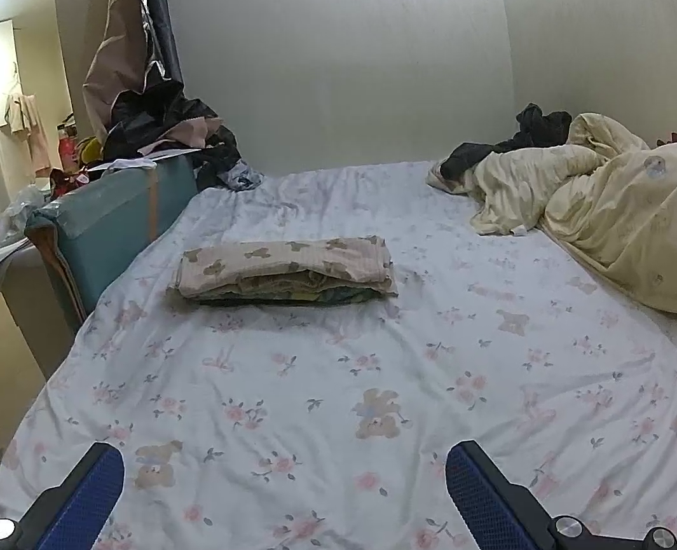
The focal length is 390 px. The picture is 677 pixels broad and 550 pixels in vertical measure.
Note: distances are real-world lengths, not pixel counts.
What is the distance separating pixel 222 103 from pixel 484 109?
3.848 ft

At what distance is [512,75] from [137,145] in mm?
1642

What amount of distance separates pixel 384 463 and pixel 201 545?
0.181 metres

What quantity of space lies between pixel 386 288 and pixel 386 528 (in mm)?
382

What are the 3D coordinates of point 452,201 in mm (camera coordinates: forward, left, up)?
(1140, -345, 228)

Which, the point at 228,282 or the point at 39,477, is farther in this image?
the point at 228,282

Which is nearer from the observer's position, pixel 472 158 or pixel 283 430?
pixel 283 430

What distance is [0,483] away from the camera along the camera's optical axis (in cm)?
24.8

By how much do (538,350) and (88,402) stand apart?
588 mm

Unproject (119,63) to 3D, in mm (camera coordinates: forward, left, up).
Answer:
(1131, 755, 822)

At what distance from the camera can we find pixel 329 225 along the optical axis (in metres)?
0.952

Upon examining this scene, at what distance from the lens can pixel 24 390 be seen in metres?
1.066

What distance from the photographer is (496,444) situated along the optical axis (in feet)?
1.109

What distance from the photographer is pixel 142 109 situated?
3.581ft

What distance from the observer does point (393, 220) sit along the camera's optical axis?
0.958 meters

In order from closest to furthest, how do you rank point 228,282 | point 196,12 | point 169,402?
point 169,402 < point 228,282 < point 196,12

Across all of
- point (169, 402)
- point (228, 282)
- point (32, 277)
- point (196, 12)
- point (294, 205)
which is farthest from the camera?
point (196, 12)

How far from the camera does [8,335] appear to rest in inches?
56.48

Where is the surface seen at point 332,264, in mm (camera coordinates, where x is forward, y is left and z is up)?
(594, 9, 15)

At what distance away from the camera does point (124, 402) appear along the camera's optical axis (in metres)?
0.409

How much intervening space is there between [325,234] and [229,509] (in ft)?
2.223

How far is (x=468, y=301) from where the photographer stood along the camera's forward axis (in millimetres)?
585

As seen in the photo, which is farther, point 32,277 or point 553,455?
point 32,277
